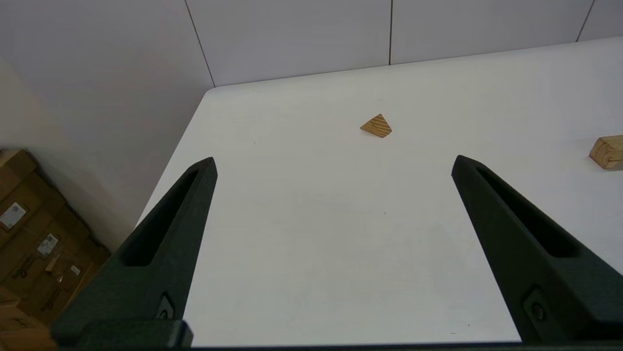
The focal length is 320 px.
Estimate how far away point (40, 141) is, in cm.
88.2
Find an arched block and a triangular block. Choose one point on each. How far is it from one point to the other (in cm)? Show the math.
Arched block: pixel (608, 152), depth: about 37.6 cm
Triangular block: pixel (376, 126), depth: about 51.6 cm
Difference in the image plane: about 25.9 cm
Depth difference = 51.6 - 37.6 = 14.0 cm
Total distance = sqrt(difference in the image plane^2 + depth difference^2) = sqrt(25.9^2 + 14.0^2) = 29.4 cm
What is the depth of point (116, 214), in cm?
109.2
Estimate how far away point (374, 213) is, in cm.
37.6
